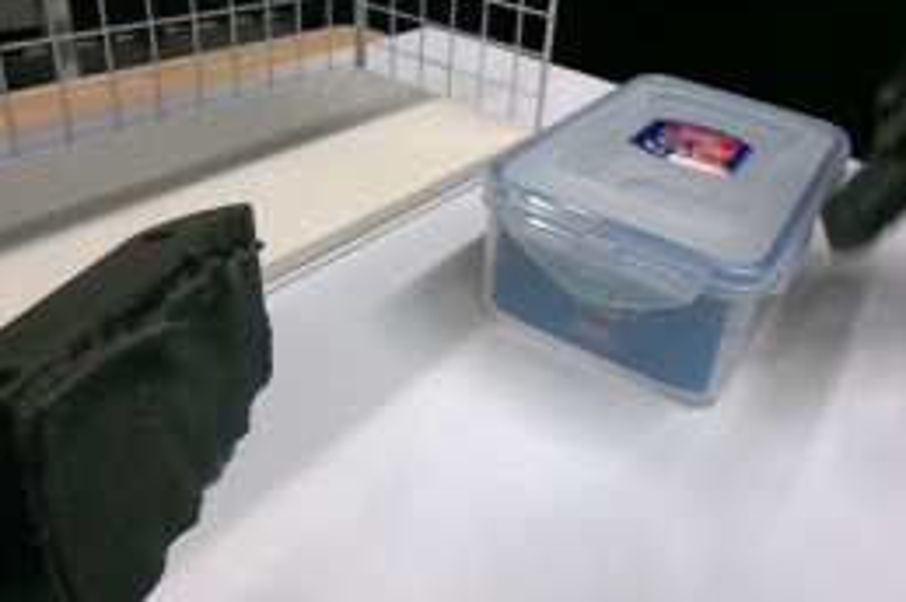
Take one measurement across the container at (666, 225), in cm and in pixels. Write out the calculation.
True size ≈ 12.3 cm
Edges: (516, 147), (785, 282)
Apparent size = √((785 − 516)² + (282 − 147)²) = 301 px
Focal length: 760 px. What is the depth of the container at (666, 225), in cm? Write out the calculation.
Distance from the camera = focal length × true size / apparent size = 760 × 12.3 / 301 = 31.1 cm
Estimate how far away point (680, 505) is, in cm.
25.5
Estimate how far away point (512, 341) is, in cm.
32.2
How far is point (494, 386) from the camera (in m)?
0.294
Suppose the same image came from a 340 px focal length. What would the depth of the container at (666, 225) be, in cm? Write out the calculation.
Distance from the camera = focal length × true size / apparent size = 340 × 12.3 / 301 = 13.9 cm
